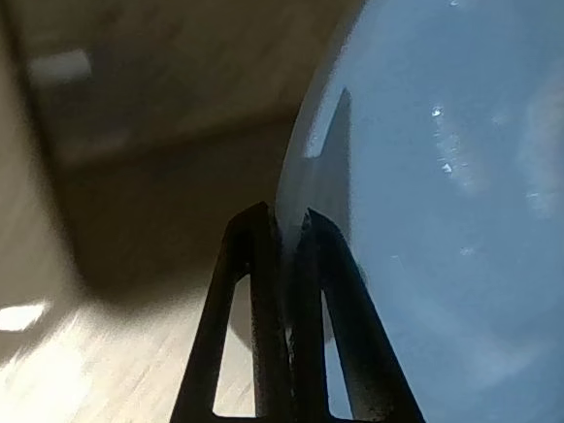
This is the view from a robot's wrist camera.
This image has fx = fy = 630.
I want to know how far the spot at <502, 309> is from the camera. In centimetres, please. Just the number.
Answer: 17.8
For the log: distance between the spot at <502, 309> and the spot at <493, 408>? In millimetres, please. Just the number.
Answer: 30
